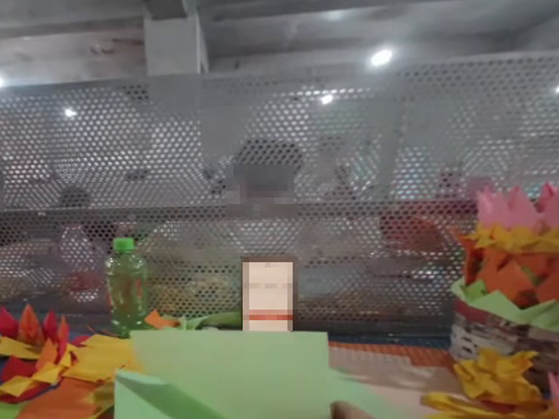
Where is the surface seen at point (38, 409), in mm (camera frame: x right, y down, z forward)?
(-259, 287, 361)

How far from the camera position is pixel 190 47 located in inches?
167.29

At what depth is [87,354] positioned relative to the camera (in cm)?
50.0

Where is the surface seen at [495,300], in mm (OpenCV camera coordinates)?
(223, 134, 496)

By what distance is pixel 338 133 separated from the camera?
7928 millimetres

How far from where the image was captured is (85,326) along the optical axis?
2.066 feet

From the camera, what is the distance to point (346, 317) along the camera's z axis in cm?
72.5

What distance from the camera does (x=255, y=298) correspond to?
0.623m

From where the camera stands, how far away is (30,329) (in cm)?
52.3

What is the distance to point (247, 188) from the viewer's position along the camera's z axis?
134.2cm

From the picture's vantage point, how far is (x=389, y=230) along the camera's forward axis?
2.633 metres
